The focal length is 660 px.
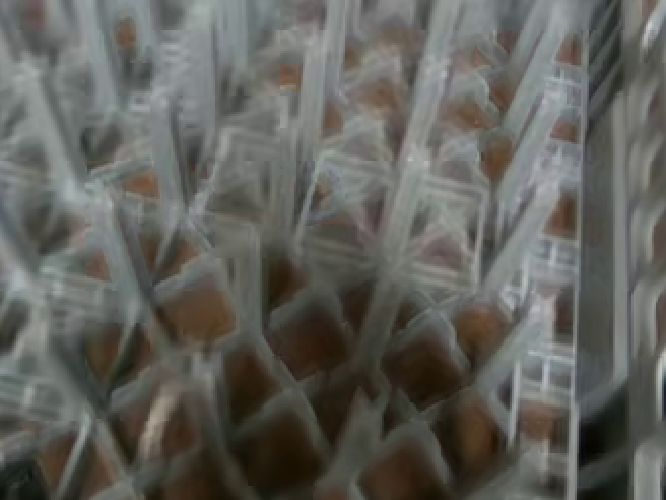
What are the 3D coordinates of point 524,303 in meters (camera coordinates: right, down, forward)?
(0.096, 0.027, 0.327)

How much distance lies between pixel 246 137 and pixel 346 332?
0.124 metres

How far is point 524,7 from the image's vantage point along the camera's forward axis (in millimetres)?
427

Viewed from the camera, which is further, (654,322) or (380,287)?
(380,287)

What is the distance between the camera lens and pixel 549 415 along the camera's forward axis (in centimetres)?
29.9

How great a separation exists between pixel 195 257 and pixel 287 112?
102 mm

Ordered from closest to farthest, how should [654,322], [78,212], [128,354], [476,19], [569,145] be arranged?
1. [654,322]
2. [128,354]
3. [78,212]
4. [569,145]
5. [476,19]

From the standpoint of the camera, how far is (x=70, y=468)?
26.4 cm

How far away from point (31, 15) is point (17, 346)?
0.215 m

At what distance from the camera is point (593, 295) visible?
30.8 cm

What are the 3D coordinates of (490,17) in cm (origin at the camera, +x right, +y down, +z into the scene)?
(10.4, -15.2, 43.4)

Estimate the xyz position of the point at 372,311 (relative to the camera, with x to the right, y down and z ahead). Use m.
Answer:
(0.019, 0.029, 0.306)

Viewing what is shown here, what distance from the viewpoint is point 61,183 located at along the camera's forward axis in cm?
32.8

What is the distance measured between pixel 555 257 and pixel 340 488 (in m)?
0.164

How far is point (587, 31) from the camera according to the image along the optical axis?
421mm

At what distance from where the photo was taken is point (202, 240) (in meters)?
0.321

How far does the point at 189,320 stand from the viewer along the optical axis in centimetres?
30.9

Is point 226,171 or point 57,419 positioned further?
point 226,171

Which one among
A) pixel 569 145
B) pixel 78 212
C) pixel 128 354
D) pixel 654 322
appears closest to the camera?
pixel 654 322

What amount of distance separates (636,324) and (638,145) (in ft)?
0.307

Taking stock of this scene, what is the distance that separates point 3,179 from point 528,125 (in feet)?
0.849

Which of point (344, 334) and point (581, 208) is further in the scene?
point (581, 208)

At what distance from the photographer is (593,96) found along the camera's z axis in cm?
39.1
